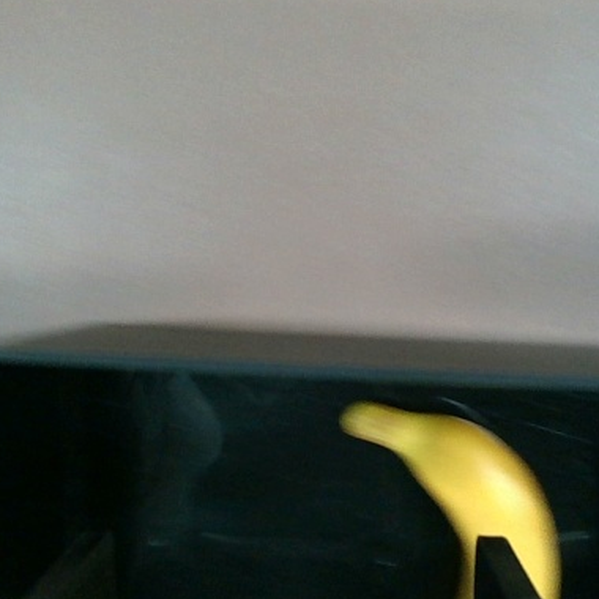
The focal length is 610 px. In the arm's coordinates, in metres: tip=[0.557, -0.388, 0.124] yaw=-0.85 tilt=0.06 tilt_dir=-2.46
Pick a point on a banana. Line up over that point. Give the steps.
Banana: at (483, 487)
Spot straight below the gripper: (311, 428)
Error right in the picture ≈ 0.073 m
Error up in the picture ≈ -0.017 m
Picture right, in the arm's axes = (cos(yaw), sin(yaw)) = (cos(-0.85), sin(-0.85)) = (0.660, -0.751)
Picture up, in the arm's axes = (-sin(yaw), cos(yaw)) = (0.751, 0.660)
Move = error right × picture right + error up × picture up = 0.073 × (0.660, -0.751) + (-0.017) × (0.751, 0.660) = (0.035, -0.066) m
New position = tip + move = (0.557, -0.388) + (0.035, -0.066) = (0.592, -0.454) m
Length of the move = √(0.035² + (-0.066)²) = 0.075 m
Lined up before the move (within 0.02 m)? 0.075 ≥ 0.02, so no
